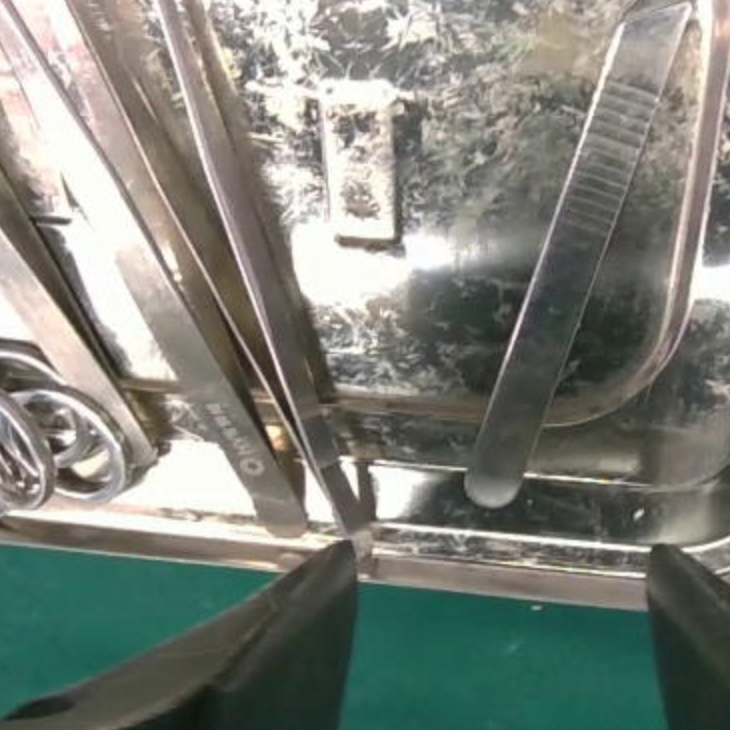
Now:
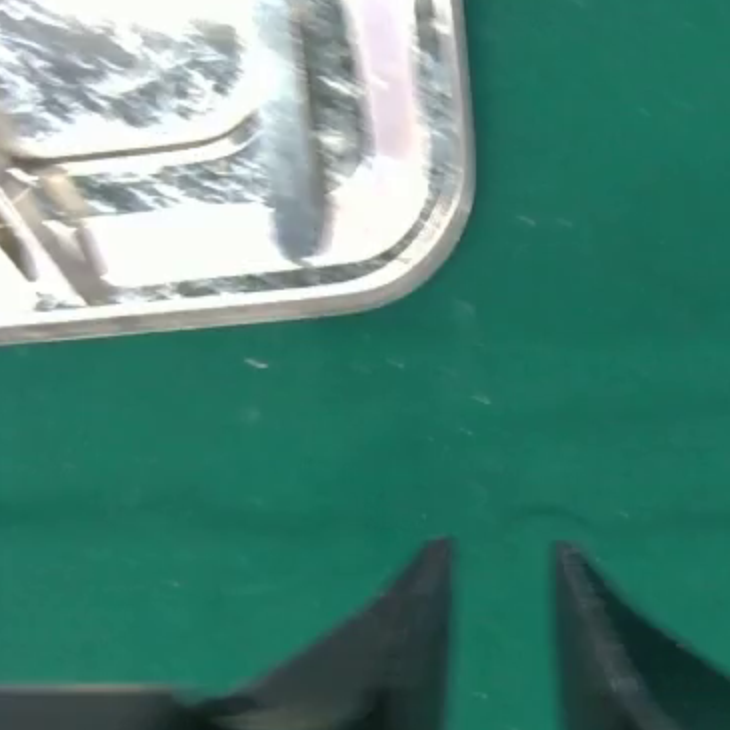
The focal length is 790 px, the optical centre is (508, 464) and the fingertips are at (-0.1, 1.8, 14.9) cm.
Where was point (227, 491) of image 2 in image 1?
[459, 710]
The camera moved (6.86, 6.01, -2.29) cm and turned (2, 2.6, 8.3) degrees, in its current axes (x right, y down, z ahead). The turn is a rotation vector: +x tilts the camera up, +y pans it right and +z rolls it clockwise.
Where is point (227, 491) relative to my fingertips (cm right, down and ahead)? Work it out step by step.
Match in image 1: (459, 710)
Lens distortion: small
Corrected for the turn = (459, 710) rotated by (-2, -2.6, -8.3) degrees = (461, 748)
Shift in y = 748 − 491 = 257 px
Pixels from centre = 748 − 464 = 284 px
Depth = (focal length × move down − pixels from centre × move ahead) ÷ shift = (790 × 6.01 − 284 × (-2.29)) ÷ 257 = (4747.9 − (-650.36)) ÷ 257 = 5398.26 ÷ 257 = 21.0 cm
Right of the camera = (x − centre x) × depth ÷ focal length = (227 − 508) × 21.0 ÷ 790 = -7.5 cm
Down from the camera = (y − centre y) × depth ÷ focal length = (491 − 464) × 21.0 ÷ 790 = 0.7 cm
From the fingertips = (right, down, depth) − fingertips = (-7.5, 0.7, 21.0) − (-0.1, 1.8, 14.9) = (-7.4, -1.1, 6.1) cm
Between the fingers? no
